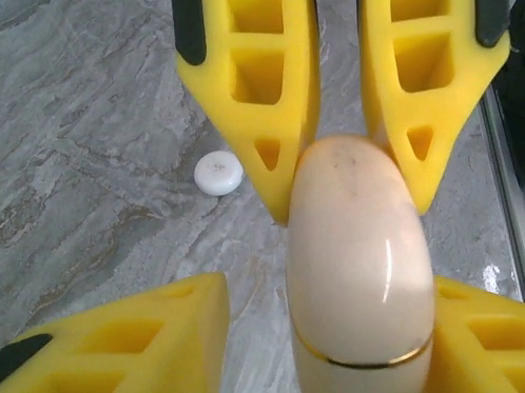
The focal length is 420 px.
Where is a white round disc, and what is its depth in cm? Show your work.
Location: (219, 173)
Edge pixels: (208, 154), (228, 193)
Size in the image = √((228 - 208)² + (193 - 154)²) = 44 px
Actual size ≈ 4.6 cm
Distance from the camera = focal length × actual size / size in the image = 420 × 4.6 / 44 = 43.9 cm
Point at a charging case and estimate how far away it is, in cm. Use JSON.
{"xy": [358, 256], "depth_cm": 5.7}
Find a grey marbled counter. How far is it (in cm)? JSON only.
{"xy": [82, 109], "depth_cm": 50.7}
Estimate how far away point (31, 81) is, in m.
0.548
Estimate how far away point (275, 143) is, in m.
0.081
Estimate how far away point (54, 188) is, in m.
0.436
